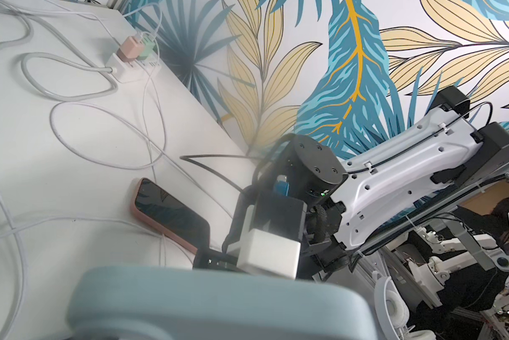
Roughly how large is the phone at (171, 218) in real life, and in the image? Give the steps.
True size ≈ 14.8 cm
Opposite edges: (135, 193), (208, 244)
Size in the image = √((208 - 135)² + (244 - 193)²) = 89 px
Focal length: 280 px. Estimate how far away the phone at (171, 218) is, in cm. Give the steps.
Distance = focal length × true size / size in the image = 280 × 14.8 / 89 = 46.6 cm
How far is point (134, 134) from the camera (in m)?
0.528
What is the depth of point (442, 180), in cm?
40.0
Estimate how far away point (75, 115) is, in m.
0.453
